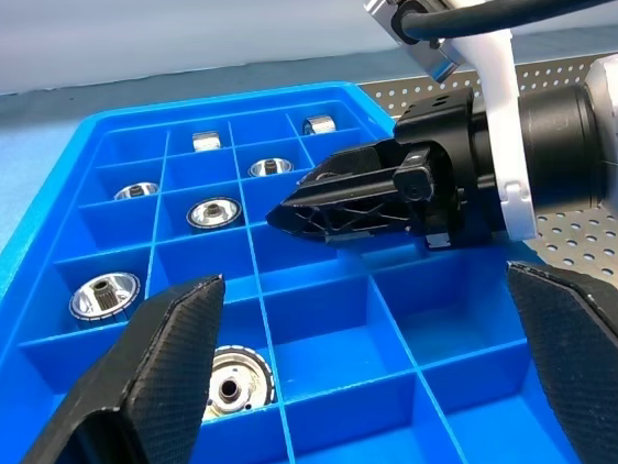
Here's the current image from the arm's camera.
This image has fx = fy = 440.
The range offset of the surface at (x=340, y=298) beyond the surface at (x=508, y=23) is 95 millimetres.
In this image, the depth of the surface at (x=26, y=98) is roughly 560 millimetres.
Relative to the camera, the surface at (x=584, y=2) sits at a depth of 95 millimetres.
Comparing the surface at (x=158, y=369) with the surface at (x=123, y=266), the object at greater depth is the surface at (x=123, y=266).
